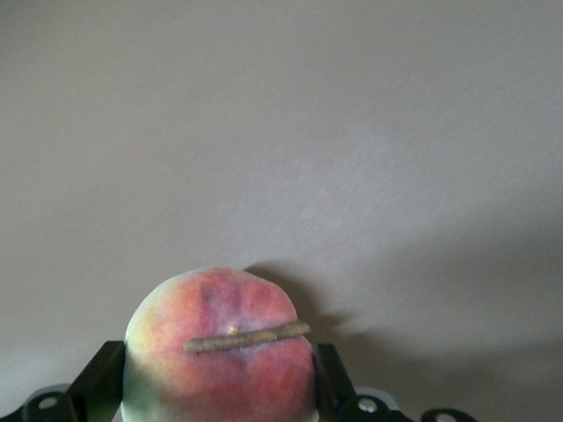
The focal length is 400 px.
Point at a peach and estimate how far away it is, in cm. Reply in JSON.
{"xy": [236, 402], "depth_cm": 13.0}
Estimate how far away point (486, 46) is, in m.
0.156
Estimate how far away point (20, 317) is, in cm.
26.7
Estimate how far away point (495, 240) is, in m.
0.151
